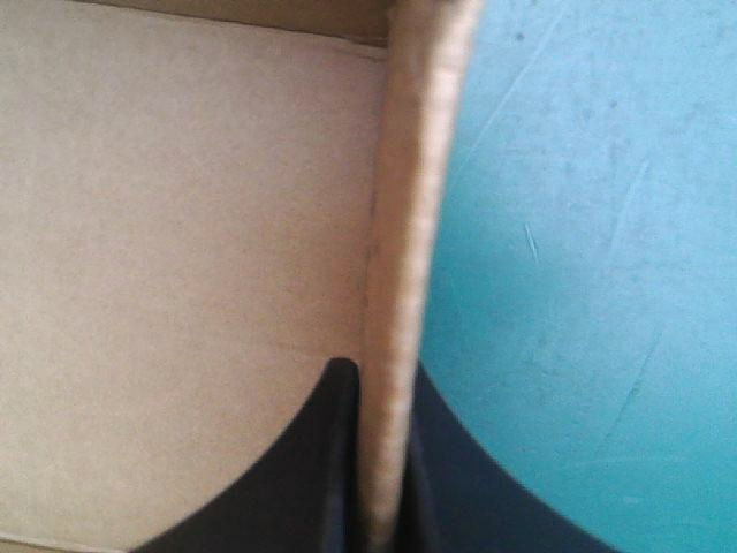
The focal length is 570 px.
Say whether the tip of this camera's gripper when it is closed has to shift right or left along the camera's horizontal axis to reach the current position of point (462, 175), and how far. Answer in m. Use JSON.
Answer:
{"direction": "right", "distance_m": 0.026}

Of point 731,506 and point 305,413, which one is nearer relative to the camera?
point 305,413

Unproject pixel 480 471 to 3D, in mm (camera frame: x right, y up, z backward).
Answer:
(15, -30, -78)

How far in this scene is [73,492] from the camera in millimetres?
181

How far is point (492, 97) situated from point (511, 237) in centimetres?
4.0

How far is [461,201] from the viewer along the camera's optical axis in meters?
0.17

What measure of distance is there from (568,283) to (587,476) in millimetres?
60

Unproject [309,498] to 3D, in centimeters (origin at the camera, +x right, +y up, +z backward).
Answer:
(-0.7, -3.0, -7.0)

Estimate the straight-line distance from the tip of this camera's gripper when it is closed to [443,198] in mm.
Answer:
67

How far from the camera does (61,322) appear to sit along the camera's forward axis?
17.1 centimetres

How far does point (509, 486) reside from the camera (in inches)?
2.93

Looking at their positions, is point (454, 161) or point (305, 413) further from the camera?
point (454, 161)

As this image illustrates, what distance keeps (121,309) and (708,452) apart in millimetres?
178

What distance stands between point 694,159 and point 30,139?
0.18 metres

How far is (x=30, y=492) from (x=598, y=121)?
0.20 m

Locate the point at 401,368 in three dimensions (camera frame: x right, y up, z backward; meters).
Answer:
(0.007, -0.023, -0.111)

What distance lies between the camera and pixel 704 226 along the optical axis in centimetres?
15.9

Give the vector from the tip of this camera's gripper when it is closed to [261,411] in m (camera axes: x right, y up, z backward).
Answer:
(-0.033, -0.016, -0.048)

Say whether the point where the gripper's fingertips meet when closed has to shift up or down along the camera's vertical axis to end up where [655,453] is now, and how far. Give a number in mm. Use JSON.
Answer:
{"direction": "down", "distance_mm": 28}

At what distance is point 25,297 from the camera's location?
0.560 feet

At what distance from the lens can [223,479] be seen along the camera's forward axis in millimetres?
175

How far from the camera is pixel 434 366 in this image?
6.82 inches

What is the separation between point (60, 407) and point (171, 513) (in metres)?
0.05

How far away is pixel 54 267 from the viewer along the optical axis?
168mm
